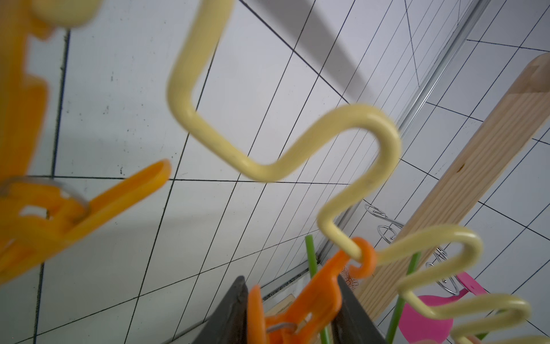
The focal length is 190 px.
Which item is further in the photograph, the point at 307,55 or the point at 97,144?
the point at 307,55

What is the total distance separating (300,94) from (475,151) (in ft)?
0.764

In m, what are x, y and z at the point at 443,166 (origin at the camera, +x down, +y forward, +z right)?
(-0.014, 0.523, 0.435)

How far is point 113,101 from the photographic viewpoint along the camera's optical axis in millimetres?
131

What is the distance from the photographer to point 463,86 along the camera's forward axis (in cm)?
50.6

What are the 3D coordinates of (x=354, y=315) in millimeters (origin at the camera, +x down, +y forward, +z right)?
(47, 67, 25)

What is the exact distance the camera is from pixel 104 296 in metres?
0.205

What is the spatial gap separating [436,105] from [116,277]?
2.444 feet

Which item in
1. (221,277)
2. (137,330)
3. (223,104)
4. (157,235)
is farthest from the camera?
(221,277)

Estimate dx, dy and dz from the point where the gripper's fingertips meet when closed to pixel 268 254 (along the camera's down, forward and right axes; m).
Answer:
(0.124, 0.341, -0.032)

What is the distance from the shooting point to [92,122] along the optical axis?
0.425 ft

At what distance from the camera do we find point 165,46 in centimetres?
13.3

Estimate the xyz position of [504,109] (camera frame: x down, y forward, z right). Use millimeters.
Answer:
(-71, 232, 267)

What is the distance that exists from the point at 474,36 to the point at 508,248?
49.7 centimetres

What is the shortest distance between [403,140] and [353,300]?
24.63 inches

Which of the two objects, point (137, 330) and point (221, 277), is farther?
point (221, 277)

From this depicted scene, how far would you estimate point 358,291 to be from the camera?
0.323 meters

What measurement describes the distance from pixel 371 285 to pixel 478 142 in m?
0.241

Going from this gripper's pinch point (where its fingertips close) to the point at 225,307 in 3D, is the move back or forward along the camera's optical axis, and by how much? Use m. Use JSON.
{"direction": "back", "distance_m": 0.024}

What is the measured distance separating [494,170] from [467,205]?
1.90 inches

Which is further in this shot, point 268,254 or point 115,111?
point 268,254

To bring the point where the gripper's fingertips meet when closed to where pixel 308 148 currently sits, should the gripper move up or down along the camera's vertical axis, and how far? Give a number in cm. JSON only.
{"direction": "up", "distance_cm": 5.7}

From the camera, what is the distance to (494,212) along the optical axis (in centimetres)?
46.0

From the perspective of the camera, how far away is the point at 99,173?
14.7cm

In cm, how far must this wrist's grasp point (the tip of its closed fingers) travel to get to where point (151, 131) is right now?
14.7

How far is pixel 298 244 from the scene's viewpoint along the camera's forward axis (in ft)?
1.773

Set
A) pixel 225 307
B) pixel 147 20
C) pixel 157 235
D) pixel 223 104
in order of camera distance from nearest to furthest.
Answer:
pixel 225 307
pixel 147 20
pixel 223 104
pixel 157 235
